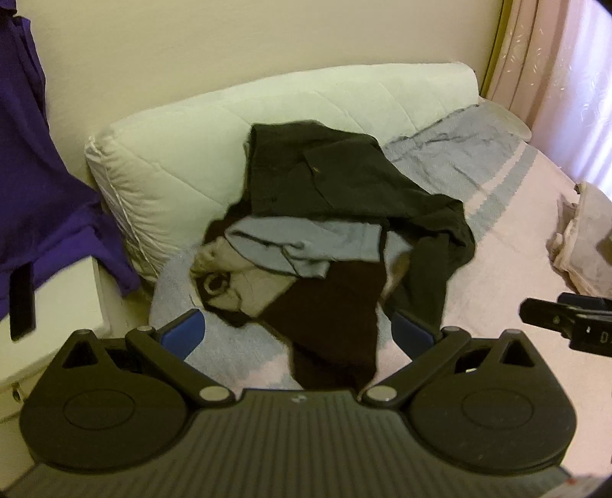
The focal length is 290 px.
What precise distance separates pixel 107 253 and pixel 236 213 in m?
0.282

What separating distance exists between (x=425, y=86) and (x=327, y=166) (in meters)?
0.486

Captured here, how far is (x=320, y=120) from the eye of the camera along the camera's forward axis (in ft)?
1.853

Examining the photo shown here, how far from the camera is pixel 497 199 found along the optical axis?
66.8cm

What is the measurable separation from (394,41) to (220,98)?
1.838ft

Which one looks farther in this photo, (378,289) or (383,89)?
(383,89)

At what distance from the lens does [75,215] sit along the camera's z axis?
0.450 m

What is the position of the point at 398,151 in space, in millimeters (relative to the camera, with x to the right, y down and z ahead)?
(249, -278, 706)

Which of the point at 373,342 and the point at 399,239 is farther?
the point at 399,239

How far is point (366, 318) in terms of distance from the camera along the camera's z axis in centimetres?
45.0

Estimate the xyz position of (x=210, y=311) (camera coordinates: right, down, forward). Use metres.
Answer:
(-0.171, 0.102, 0.479)

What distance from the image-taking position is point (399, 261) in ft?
1.765

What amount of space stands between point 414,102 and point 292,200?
505 mm

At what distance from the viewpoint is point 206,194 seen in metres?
0.522

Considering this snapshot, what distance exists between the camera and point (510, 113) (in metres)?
0.963

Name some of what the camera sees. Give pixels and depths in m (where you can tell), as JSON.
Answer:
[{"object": "white pillow", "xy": [160, 160], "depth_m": 0.446}, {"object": "bed", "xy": [516, 237], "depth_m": 0.600}, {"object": "black pants", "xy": [344, 179], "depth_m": 0.528}, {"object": "beige garment", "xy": [245, 282], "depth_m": 0.463}, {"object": "dark brown garment", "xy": [336, 318], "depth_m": 0.447}, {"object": "purple garment", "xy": [33, 184]}]

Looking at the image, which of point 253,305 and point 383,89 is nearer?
point 253,305

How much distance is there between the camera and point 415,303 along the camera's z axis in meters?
0.471
